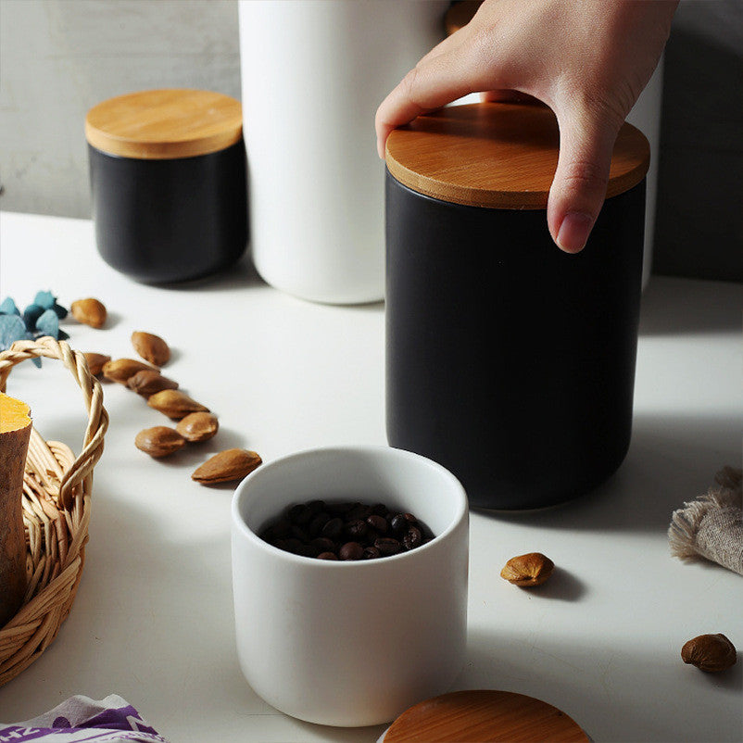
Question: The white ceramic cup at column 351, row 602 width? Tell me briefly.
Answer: Maybe 77 millimetres.

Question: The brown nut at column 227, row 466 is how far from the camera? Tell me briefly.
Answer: Estimated at 690 millimetres.

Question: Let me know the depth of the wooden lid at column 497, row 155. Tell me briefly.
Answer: It's roughly 629 millimetres from the lens.

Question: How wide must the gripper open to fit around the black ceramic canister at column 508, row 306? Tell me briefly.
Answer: Close to 95 millimetres.

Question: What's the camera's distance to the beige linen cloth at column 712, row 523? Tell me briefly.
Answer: Around 633 millimetres.

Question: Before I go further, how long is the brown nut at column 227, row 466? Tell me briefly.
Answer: 30 millimetres or so.

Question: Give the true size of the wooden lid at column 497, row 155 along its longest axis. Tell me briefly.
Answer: About 99 millimetres.

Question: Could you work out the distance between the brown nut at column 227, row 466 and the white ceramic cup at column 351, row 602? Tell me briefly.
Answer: That's roughly 165 millimetres.

